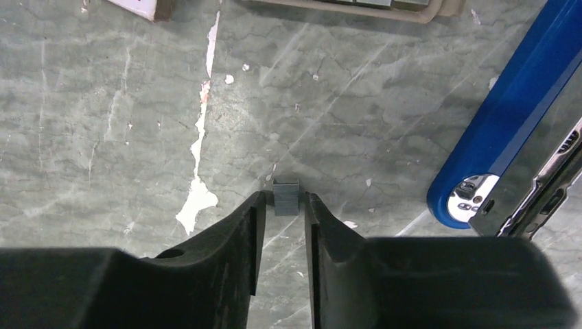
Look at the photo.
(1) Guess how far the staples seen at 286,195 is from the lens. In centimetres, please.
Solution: 15.1 cm
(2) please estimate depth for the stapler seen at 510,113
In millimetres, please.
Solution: 121 mm
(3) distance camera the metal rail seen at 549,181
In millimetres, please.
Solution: 109 mm
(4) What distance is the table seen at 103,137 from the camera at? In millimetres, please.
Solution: 138 mm
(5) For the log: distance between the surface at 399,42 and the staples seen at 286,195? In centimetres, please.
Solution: 8.6 cm
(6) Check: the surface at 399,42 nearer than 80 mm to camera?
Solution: no
